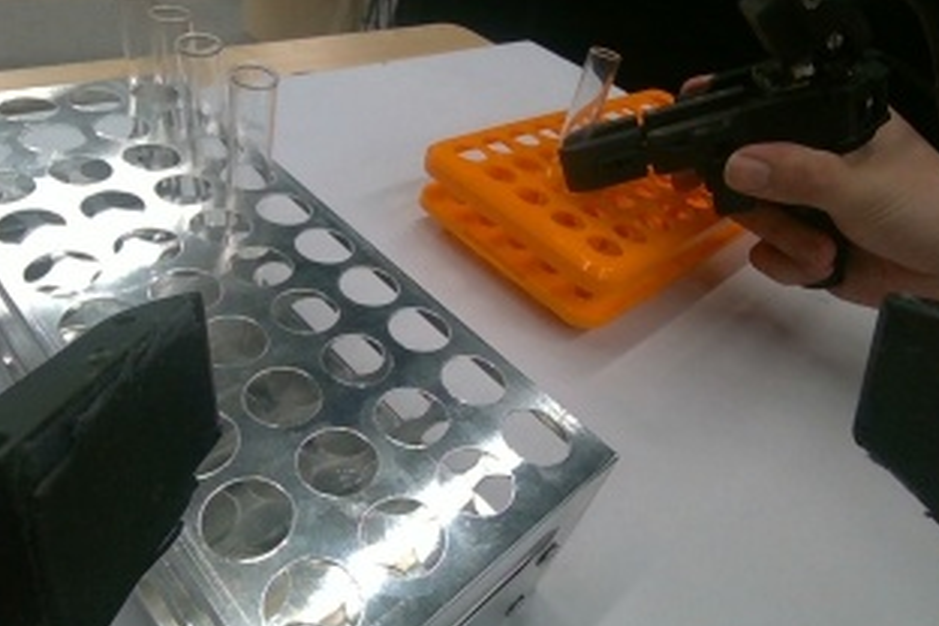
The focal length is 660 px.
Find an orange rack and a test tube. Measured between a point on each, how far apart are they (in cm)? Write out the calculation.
Orange rack: at (591, 251), depth ≈ 29.5 cm
Test tube: at (251, 76), depth ≈ 20.8 cm
Offset in the image plane ≈ 13.4 cm
Depth offset = 29.5 - 20.8 = 8.7 cm
Total distance = sqrt(offset in the image plane^2 + depth offset^2) = sqrt(13.4^2 + 8.7^2) = 16.0 cm
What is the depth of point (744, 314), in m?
0.37
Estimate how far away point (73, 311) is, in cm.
16.8
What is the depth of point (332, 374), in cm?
17.2
